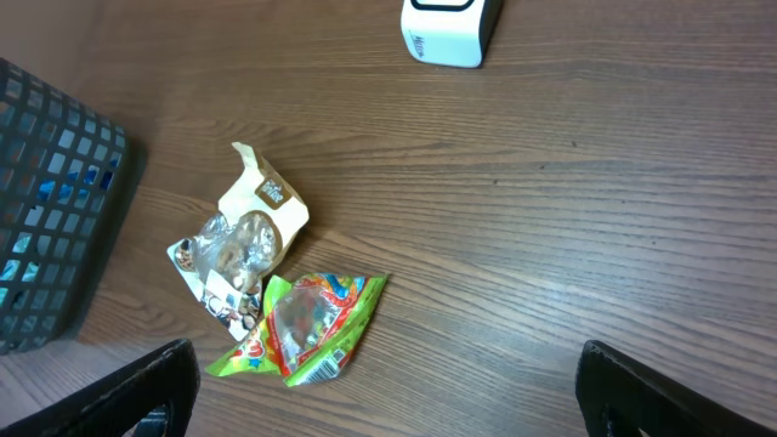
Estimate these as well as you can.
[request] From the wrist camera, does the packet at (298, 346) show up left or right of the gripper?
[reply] left
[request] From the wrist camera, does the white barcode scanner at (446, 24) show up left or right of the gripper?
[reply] right
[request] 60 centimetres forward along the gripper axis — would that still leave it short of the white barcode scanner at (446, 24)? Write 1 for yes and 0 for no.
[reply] 0
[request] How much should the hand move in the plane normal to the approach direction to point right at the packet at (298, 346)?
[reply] left: 8.5 centimetres, down: 20.1 centimetres
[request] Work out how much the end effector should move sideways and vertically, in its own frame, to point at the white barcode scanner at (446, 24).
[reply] right: 5.9 centimetres, up: 8.3 centimetres
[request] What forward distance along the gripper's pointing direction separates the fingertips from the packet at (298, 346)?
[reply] ~22.1 centimetres
